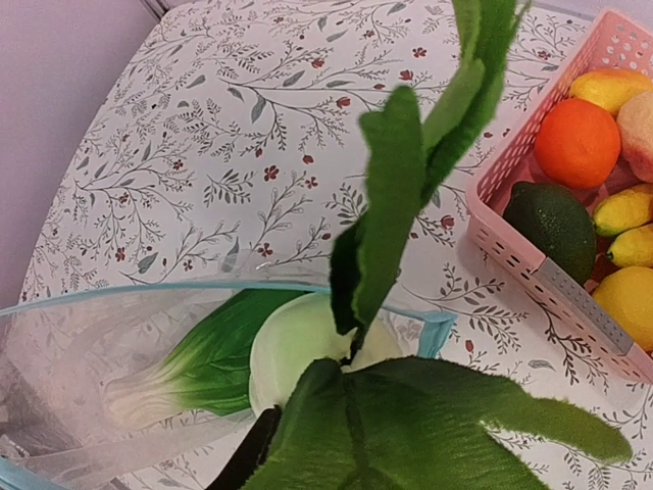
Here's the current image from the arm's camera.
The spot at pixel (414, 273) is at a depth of 273 millimeters.
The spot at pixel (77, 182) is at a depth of 433 millimeters.
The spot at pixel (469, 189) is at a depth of 196 millimeters.
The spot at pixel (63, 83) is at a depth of 435 millimeters.
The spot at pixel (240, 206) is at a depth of 334 millimeters.
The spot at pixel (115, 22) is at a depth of 486 millimeters.
